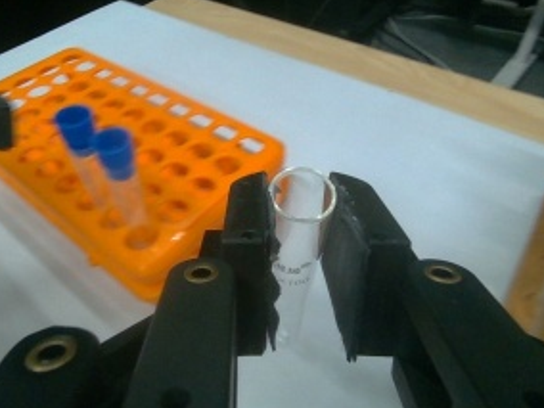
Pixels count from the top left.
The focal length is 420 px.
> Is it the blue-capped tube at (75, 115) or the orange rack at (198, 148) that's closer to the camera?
The blue-capped tube is nearer the lens.
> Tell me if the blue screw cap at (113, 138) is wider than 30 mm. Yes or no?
No
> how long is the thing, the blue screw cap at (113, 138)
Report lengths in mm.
My estimate is 21 mm.
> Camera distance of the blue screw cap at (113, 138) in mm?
171 mm, roughly.
